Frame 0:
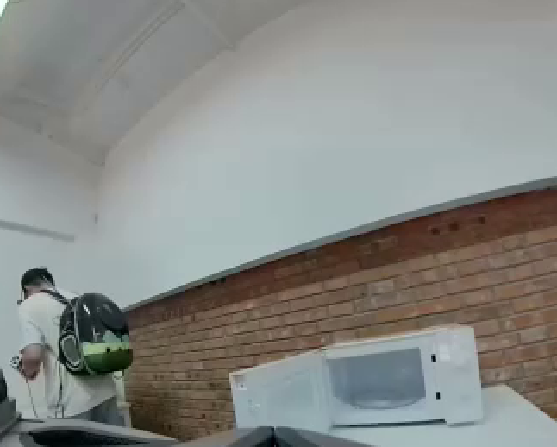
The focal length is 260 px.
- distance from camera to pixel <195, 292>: 1546 mm.
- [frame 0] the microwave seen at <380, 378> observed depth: 829 mm.
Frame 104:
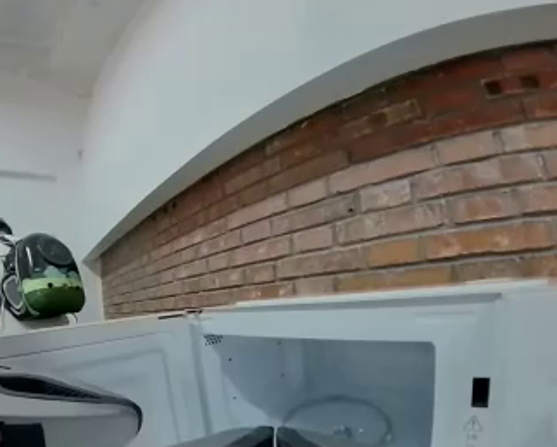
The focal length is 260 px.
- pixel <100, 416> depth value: 91 mm.
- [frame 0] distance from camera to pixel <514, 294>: 762 mm.
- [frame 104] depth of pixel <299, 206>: 677 mm.
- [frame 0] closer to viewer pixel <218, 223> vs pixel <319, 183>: Pixel <319, 183>.
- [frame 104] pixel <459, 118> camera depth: 466 mm.
